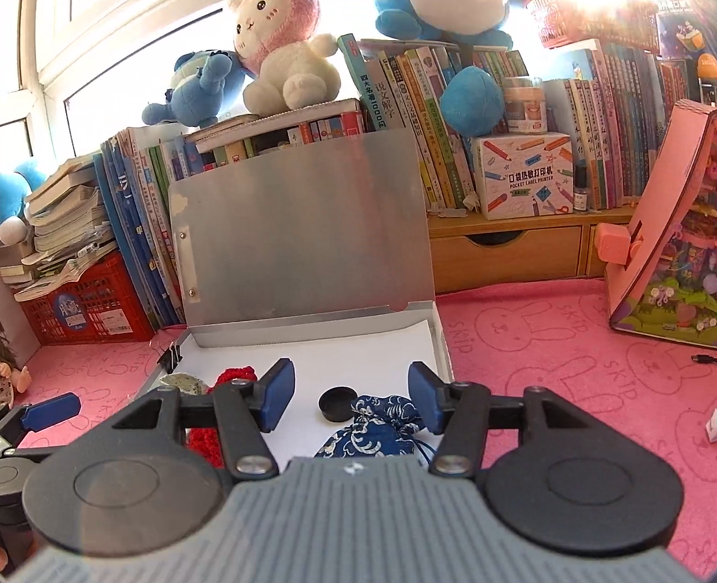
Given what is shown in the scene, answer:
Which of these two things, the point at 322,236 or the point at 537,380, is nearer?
the point at 537,380

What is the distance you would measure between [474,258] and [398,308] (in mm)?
110

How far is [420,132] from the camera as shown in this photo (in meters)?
0.386

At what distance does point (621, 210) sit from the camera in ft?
1.131

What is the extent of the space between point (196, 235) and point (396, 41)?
35.1cm

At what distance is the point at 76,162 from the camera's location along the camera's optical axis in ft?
1.023

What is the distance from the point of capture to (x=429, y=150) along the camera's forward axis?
1.300 ft

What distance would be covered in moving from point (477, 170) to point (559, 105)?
0.463ft

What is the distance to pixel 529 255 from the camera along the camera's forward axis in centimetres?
37.3

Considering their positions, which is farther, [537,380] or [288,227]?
[288,227]

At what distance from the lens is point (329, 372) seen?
32.2cm

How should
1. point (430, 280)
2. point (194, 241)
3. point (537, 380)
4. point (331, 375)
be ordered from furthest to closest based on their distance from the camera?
point (194, 241) → point (430, 280) → point (331, 375) → point (537, 380)

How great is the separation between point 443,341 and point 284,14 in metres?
0.443

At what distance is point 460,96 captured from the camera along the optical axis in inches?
12.33

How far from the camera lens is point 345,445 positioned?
212 mm

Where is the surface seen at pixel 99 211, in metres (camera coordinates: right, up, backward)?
(-0.356, 0.109, -0.358)

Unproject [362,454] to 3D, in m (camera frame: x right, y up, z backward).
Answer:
(0.003, -0.105, -0.202)
